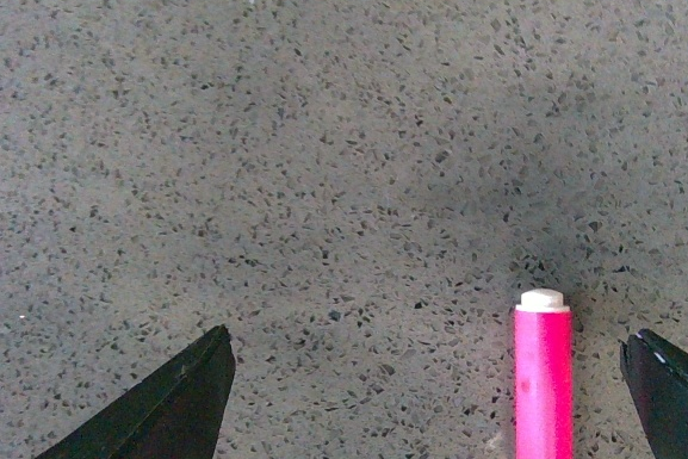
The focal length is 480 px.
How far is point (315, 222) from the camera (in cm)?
15.7
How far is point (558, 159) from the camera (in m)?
0.15
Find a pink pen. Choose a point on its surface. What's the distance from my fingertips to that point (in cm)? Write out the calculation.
Where the fingertips would meet: at (419, 342), depth: about 10.0 cm
Pink pen: at (541, 316), depth: about 13.3 cm
Forward = object depth - fingertip depth = 13.3 - 10.0 = 3.3 cm
Right of the fingertips: about 3.7 cm
Down from the fingertips: about 0.0 cm
Total distance = sqrt(forward^2 + right^2 + down^2) = sqrt(3.3^2 + 3.7^2 + 0.0^2) = 5.0 cm
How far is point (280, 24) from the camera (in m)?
0.17
